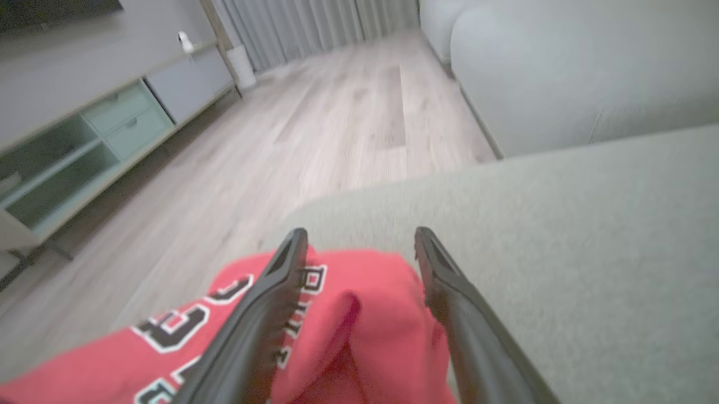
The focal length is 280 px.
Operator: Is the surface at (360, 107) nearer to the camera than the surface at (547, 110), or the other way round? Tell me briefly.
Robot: Should be the surface at (547, 110).
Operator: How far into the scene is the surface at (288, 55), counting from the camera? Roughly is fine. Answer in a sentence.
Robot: It's 11 feet away.
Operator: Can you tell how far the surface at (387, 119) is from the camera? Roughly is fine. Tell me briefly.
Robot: 4 feet or so.
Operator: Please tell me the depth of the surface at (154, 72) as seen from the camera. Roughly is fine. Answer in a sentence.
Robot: The surface at (154, 72) sits about 5 feet away.
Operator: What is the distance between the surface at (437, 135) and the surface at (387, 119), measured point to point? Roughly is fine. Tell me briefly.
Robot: Just about 1 foot.
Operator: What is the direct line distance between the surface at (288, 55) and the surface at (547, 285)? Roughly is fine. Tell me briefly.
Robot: Somewhere around 12 feet.
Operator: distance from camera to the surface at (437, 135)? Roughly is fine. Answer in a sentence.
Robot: That's 4 feet.
